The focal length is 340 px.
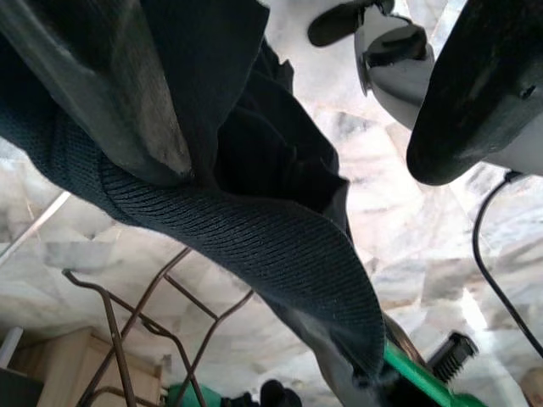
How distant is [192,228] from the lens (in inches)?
3.78

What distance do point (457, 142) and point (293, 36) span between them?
0.76 m

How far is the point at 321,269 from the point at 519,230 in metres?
1.47

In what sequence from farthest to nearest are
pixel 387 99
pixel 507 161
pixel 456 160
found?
pixel 387 99
pixel 507 161
pixel 456 160

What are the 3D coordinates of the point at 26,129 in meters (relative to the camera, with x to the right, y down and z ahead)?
(-0.067, -0.023, 0.092)

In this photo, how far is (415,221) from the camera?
1138 millimetres

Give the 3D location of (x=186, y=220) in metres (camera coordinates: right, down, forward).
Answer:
(-0.024, 0.003, 0.095)

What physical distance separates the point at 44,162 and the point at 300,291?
0.08 metres

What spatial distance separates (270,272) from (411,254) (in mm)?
1288

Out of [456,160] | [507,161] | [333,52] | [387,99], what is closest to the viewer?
[456,160]

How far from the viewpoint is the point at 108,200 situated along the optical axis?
9.4 cm

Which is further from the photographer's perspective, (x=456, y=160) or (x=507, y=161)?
(x=507, y=161)

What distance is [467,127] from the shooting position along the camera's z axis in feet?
0.25

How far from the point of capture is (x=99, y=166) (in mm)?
87

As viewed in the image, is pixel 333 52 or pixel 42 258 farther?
pixel 42 258

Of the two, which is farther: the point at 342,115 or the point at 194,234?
the point at 342,115

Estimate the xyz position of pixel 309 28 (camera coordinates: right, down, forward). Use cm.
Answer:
(8.2, -39.6, 72.5)

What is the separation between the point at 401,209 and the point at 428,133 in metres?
1.08

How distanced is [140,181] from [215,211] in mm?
21

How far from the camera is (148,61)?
61 millimetres

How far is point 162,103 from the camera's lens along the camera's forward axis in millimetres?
71

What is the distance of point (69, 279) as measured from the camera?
107.7cm

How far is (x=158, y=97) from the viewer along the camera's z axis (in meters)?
0.07
